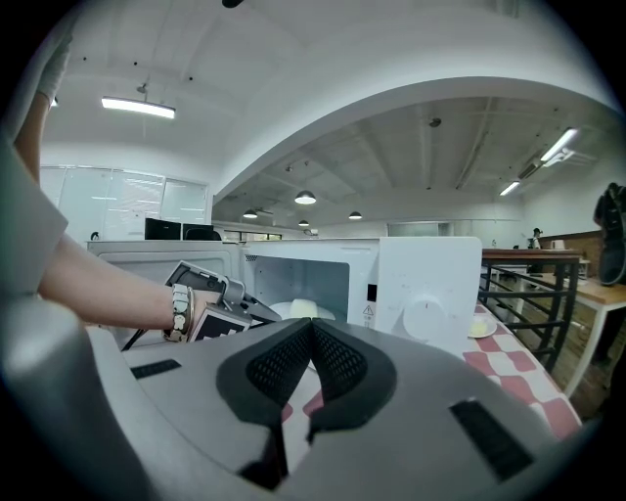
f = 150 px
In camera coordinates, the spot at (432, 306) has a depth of 10 centimetres.
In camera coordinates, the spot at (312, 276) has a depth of 55 centimetres.
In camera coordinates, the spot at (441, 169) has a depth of 317 centimetres.
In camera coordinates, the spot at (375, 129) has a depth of 242 centimetres.
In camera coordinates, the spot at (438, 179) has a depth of 367 centimetres.
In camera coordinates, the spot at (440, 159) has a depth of 281 centimetres.
